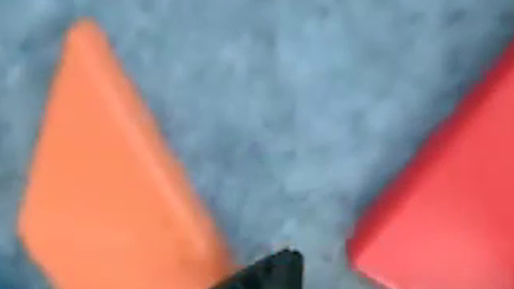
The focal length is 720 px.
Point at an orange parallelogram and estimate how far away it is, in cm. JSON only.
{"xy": [123, 236], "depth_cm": 11.6}
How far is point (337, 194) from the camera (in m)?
0.122
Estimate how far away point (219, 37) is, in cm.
11.3
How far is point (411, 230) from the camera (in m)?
0.117
